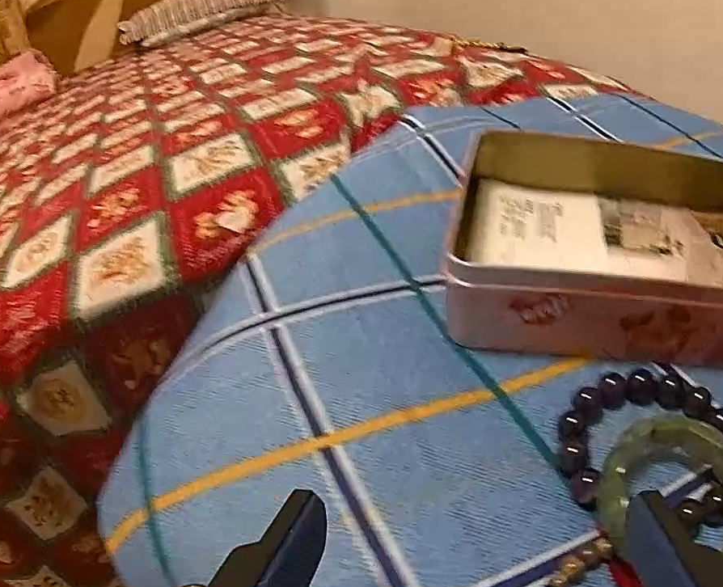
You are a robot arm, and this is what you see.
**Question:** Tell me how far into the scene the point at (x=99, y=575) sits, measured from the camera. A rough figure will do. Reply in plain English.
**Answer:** The camera is 45 cm from the point at (x=99, y=575).

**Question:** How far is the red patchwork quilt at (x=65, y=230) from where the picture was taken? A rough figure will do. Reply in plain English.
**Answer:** Depth: 41 cm.

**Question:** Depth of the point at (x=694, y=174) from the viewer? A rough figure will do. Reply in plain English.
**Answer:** I'd say 27 cm.

